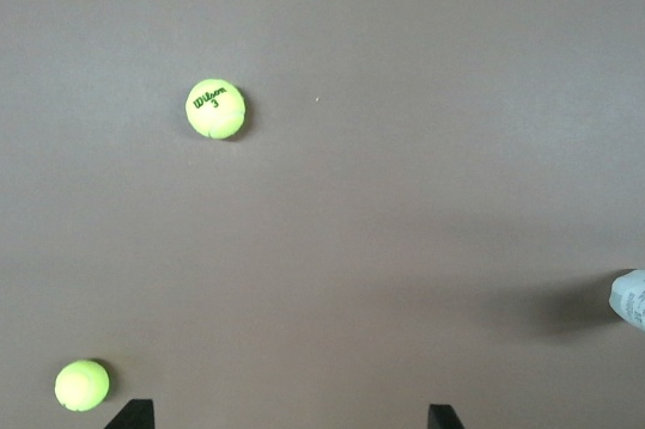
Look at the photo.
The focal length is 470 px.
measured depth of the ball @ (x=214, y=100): 524 mm
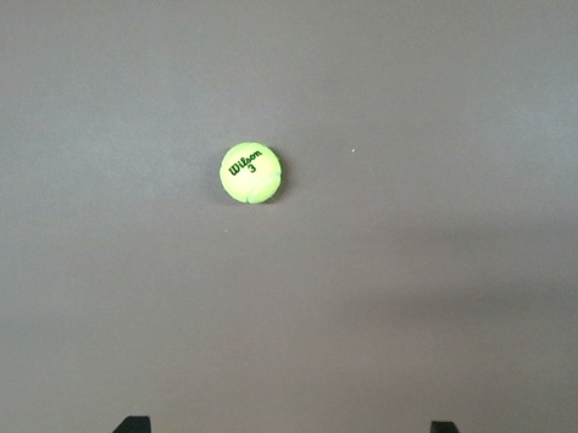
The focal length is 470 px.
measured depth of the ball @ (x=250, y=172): 511 mm
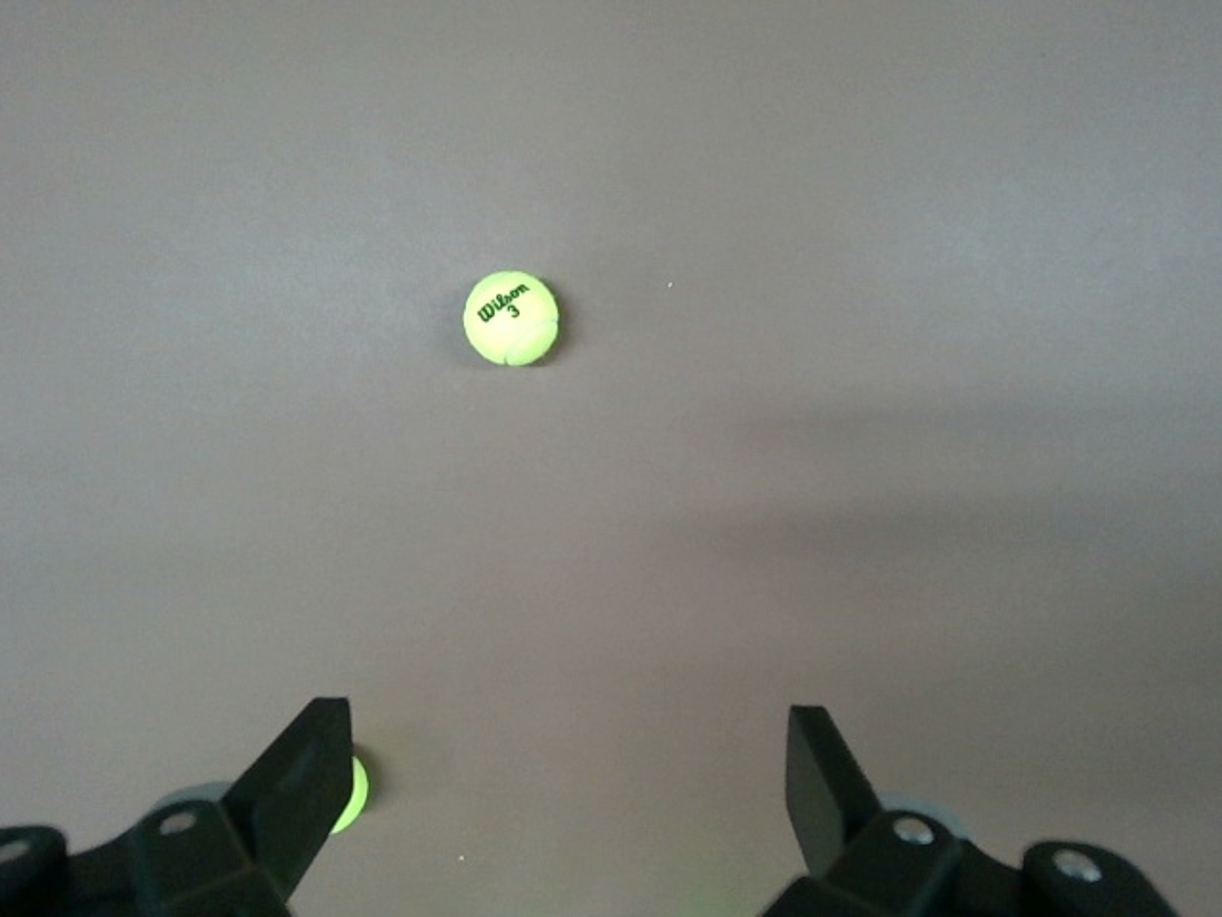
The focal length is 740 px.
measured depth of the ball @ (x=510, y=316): 517 mm
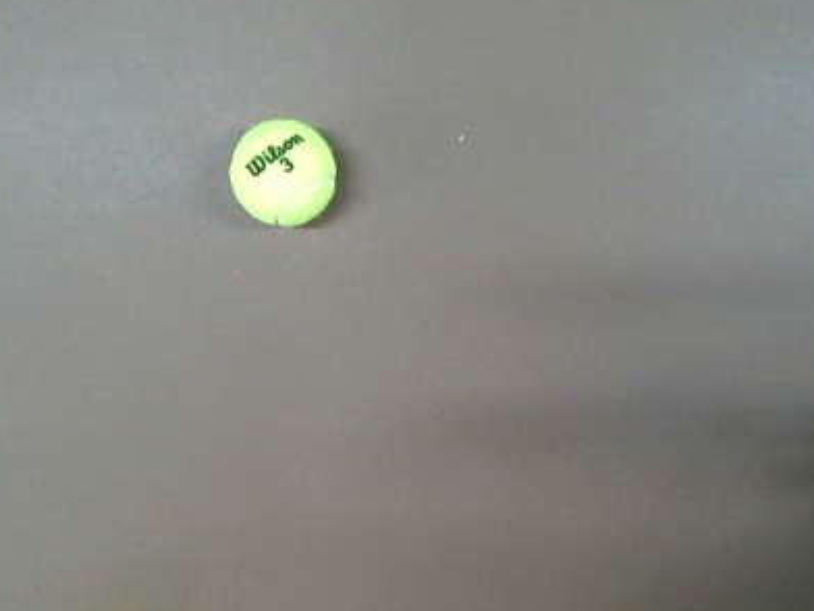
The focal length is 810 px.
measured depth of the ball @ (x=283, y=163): 499 mm
